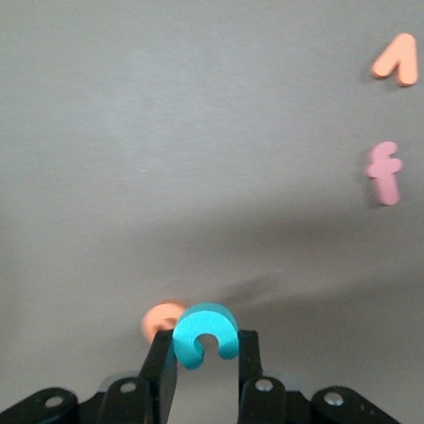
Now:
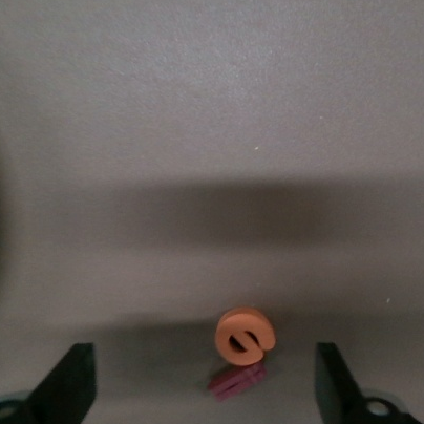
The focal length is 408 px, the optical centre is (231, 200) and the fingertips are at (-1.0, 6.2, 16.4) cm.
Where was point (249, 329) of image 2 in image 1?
[171, 318]
